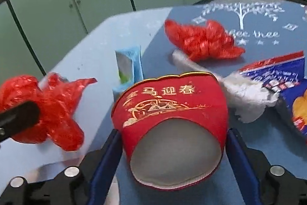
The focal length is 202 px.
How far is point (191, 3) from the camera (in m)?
1.874
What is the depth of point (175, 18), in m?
0.446
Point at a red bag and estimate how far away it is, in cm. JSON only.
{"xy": [203, 41], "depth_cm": 27.9}
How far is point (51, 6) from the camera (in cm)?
115.8
